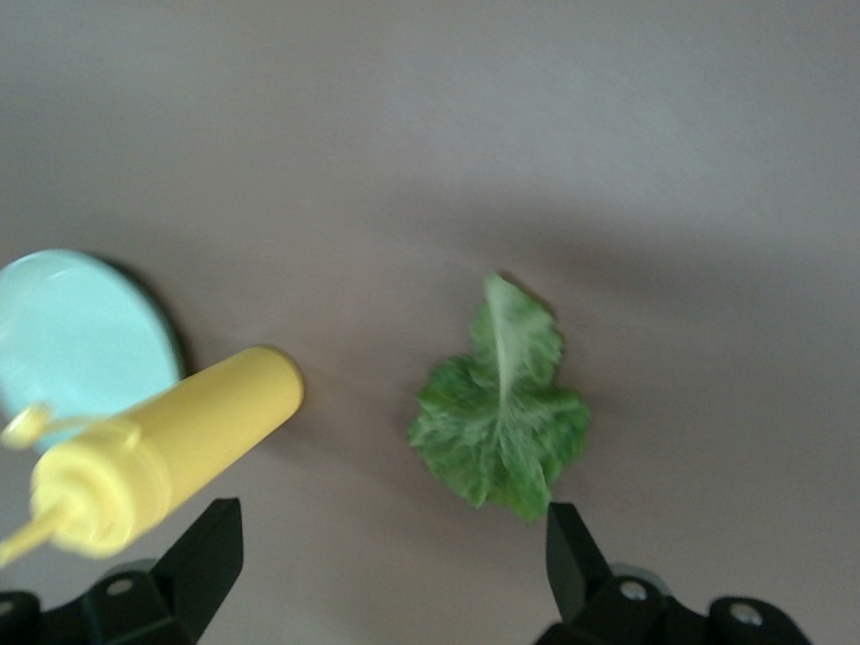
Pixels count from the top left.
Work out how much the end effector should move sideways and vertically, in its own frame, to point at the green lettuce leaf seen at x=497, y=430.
right 5.5 centimetres, down 3.2 centimetres

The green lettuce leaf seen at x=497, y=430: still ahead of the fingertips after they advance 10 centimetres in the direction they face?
yes

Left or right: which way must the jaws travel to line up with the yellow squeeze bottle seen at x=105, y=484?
left

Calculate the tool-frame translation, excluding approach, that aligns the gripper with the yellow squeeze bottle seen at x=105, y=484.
left 14.8 centimetres, down 2.8 centimetres

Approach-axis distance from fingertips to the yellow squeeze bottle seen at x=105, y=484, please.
8.6 centimetres

